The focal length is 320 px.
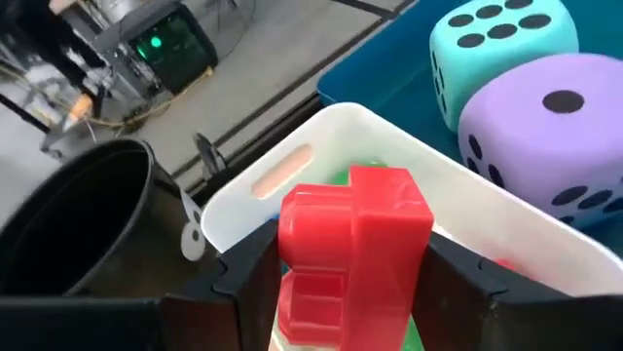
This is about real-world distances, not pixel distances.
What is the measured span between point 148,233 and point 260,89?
2.026 metres

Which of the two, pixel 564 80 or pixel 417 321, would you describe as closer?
pixel 417 321

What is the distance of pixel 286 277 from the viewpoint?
99 millimetres

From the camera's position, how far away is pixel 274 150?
0.742 ft

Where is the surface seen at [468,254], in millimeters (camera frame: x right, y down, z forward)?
(38, 19, 77)

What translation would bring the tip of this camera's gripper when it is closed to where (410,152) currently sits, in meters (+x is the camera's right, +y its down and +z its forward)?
(0.048, -0.035, 0.079)

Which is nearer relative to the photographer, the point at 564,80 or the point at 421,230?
the point at 421,230

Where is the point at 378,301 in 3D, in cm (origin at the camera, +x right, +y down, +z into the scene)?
(1.8, 3.5, 8.9)

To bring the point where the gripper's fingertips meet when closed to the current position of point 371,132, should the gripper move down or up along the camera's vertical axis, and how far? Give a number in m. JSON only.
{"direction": "up", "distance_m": 0.051}

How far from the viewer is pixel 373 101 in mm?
315

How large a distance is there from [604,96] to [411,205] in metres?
0.145

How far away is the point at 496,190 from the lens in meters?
0.147

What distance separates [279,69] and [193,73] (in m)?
0.858

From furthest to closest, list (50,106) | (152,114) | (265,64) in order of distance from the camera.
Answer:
(50,106) → (152,114) → (265,64)

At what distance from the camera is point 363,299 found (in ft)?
0.293

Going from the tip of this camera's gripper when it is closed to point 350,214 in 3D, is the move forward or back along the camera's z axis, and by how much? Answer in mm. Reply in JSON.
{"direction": "back", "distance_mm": 25}

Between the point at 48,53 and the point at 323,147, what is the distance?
3.402 metres

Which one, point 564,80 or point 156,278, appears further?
point 156,278

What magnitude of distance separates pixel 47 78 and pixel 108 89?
659mm

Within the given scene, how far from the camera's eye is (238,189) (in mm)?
224

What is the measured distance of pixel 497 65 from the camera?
0.198 m

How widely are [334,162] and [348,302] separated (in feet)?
0.550

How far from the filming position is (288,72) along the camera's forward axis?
2.095 meters

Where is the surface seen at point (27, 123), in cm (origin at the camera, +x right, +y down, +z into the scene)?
(-281.9, -54.3, 307.4)

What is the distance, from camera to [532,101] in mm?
166

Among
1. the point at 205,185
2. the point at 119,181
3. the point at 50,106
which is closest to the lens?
the point at 119,181

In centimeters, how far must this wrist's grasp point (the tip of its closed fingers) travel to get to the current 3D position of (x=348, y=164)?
14.7
